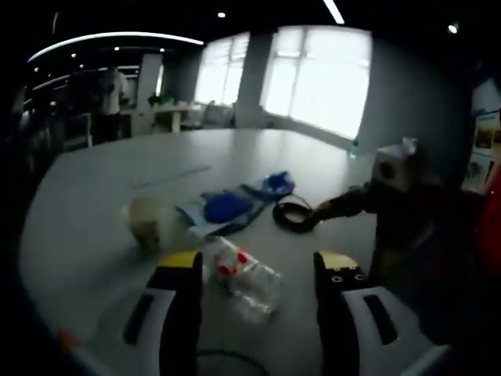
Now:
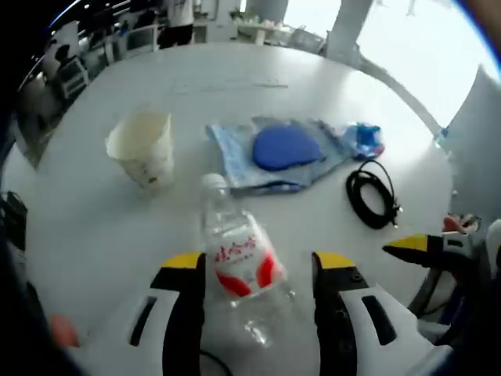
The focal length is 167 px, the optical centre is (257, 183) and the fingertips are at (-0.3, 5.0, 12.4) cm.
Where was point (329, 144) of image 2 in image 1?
[253, 196]
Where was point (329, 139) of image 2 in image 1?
[252, 193]
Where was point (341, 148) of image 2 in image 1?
[261, 195]
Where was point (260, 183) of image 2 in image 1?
[218, 229]
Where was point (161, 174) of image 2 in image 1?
[161, 236]
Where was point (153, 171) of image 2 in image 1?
[157, 234]
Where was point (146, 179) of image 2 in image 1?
[152, 240]
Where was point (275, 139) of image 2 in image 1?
[219, 203]
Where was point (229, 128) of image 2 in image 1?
[189, 204]
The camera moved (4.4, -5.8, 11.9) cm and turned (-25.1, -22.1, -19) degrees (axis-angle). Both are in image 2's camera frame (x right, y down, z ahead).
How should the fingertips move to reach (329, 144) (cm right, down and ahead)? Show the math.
Same point in image 1: (253, 196)
Lens distortion: too large to triangulate
Depth ≈ 26.0 cm
Right of the camera ≈ 12.4 cm
Down from the camera ≈ -6.7 cm
Offset = (right, down, depth) − fingertips = (12.4, -6.7, 26.0) − (-0.3, 5.0, 12.4) = (12.7, -11.7, 13.6) cm
If I closed now, would that point be between the fingertips? no
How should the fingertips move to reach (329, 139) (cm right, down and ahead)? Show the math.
Same point in image 1: (252, 193)
Lens distortion: too large to triangulate
Depth ≈ 26.5 cm
Right of the camera ≈ 12.6 cm
Down from the camera ≈ -7.7 cm
Offset = (right, down, depth) − fingertips = (12.6, -7.7, 26.5) − (-0.3, 5.0, 12.4) = (12.9, -12.7, 14.1) cm
If I closed now, would that point be between the fingertips? no
